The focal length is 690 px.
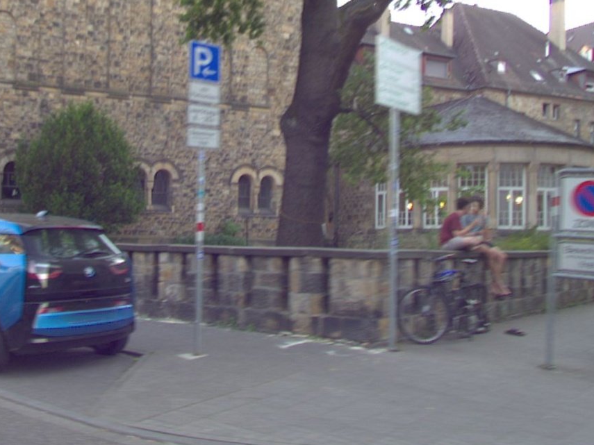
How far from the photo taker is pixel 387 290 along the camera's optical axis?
852cm

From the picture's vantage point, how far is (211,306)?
9.66 m

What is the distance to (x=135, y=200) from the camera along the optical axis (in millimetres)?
24261

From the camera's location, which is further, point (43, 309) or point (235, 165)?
point (235, 165)

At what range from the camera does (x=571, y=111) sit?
40655 millimetres

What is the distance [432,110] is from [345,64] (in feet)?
8.66

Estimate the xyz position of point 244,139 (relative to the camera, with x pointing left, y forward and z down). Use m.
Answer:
(2.24, 28.89, -3.36)

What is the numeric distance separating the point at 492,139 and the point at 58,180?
652 inches

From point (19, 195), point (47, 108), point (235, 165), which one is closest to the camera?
point (47, 108)

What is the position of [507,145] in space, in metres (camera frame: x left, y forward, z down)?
(-8.01, 28.30, -2.90)

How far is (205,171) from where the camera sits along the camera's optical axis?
2793cm

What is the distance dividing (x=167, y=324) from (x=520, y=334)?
4.98m

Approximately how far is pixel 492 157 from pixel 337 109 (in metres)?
16.2

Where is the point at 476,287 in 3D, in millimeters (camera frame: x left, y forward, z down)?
(-2338, 9670, 830)

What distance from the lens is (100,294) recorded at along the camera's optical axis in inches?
271

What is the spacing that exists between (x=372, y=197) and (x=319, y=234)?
17.9m

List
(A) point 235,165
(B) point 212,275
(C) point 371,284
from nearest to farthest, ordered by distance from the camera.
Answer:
(C) point 371,284 < (B) point 212,275 < (A) point 235,165

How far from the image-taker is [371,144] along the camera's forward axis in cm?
1526

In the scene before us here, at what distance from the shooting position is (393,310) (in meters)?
8.59

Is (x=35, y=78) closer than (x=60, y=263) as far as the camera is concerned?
No

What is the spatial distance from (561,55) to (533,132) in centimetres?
1886

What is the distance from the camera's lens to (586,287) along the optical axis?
16.0m

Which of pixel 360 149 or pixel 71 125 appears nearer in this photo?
pixel 360 149
